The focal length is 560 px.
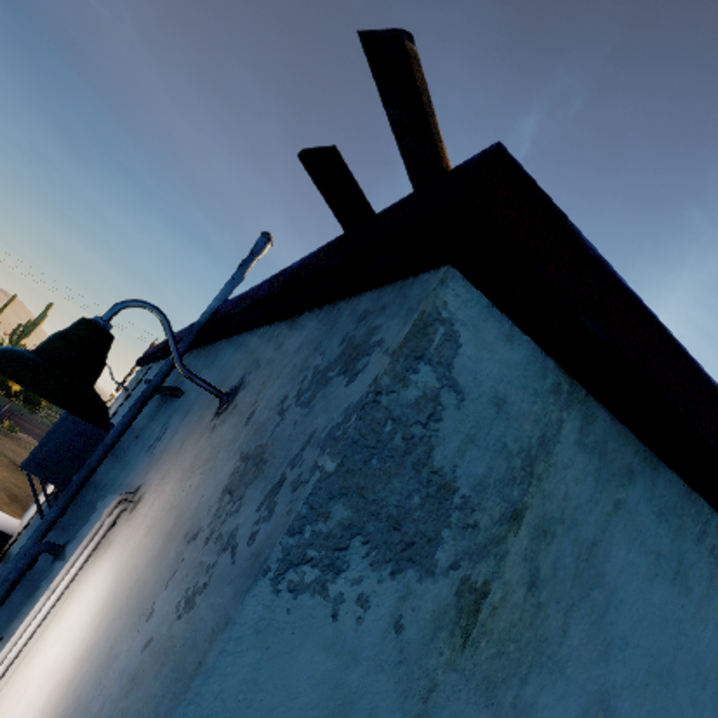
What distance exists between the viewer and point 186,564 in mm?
1389

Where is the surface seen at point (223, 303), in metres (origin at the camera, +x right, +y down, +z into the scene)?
(-0.86, -0.36, 3.82)

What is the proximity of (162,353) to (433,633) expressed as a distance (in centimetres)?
533

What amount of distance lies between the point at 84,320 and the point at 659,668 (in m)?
2.06

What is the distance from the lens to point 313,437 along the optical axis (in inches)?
48.5

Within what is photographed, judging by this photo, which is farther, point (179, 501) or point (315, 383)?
point (179, 501)

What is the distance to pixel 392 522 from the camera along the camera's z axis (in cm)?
114

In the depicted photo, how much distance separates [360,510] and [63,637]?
1.38 metres

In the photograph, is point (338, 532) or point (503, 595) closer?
point (338, 532)

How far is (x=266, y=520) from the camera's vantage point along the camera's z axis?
115 centimetres

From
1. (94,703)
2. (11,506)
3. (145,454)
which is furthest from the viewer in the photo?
(11,506)

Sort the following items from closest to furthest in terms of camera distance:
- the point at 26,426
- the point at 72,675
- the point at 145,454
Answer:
the point at 72,675, the point at 145,454, the point at 26,426

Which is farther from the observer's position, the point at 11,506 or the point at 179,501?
the point at 11,506

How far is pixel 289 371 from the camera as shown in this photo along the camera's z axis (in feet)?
5.73

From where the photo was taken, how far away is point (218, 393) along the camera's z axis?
218 centimetres

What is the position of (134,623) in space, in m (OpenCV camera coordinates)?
(-0.53, 0.64, 1.43)

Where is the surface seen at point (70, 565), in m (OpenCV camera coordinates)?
(-1.14, 0.84, 2.42)

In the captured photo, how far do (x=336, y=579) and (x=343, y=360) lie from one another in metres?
0.52

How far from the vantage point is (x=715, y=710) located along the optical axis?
1.54 m

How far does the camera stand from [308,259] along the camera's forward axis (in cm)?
222

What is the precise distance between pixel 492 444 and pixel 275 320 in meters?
1.40

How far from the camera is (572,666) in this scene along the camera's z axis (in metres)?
1.32

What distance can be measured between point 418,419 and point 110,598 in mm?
1181
